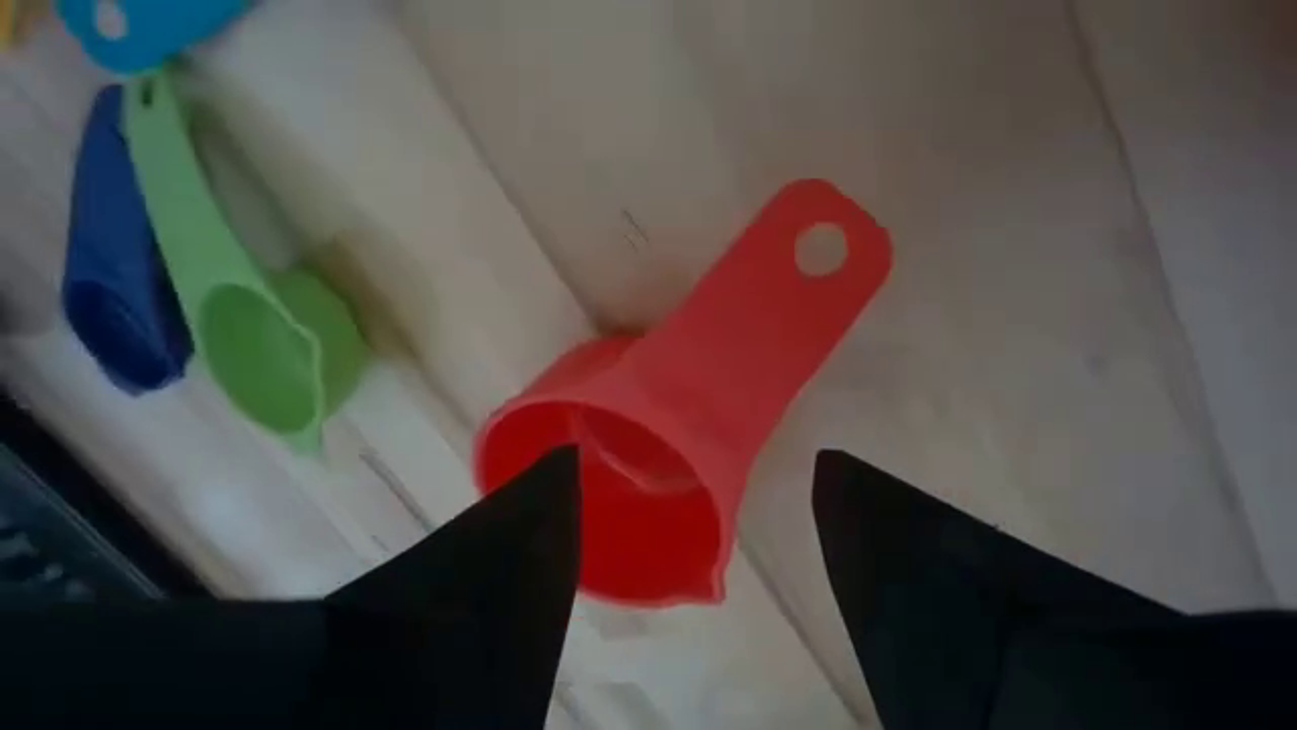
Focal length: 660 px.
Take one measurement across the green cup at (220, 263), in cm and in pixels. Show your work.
True size ≈ 10.3 cm
Endpoints: (126, 139), (332, 410)
Size in pixels = √((332 − 126)² + (410 − 139)²) = 340 px
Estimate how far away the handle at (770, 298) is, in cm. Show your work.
True size ≈ 5.9 cm
Endpoints: (678, 422), (845, 198)
Size in pixels = √((845 − 678)² + (422 − 198)²) = 279 px
Depth = focal length × true size / size in pixels = 660 × 5.9 / 279 = 14.0 cm
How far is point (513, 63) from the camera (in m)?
0.162
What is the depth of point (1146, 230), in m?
0.135
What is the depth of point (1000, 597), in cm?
6.1
